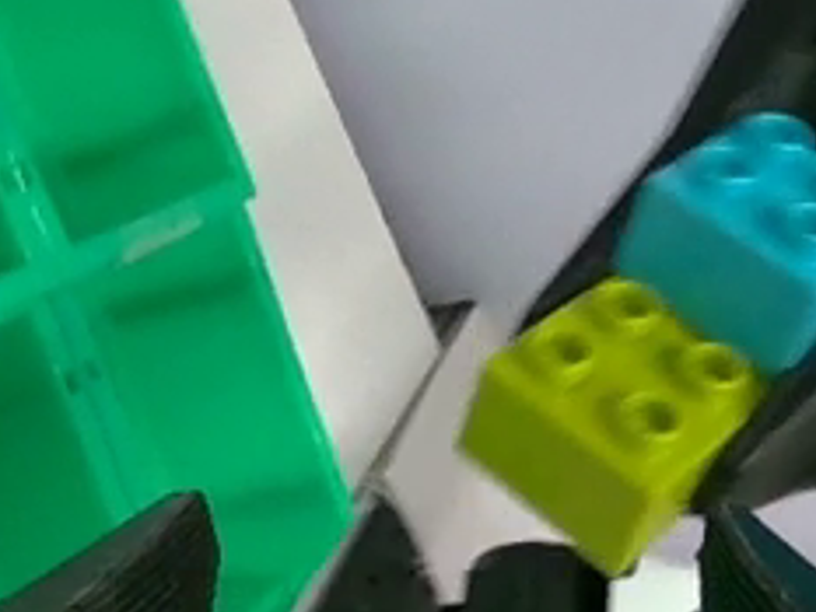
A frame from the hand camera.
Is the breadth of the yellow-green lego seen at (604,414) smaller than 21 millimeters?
Nope.
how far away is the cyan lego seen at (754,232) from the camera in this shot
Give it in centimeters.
Approximately 19.6 centimeters.
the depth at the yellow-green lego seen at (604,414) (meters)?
Approximately 0.190 meters.
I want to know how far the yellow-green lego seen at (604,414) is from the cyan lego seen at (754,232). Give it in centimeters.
Approximately 3.4 centimeters.
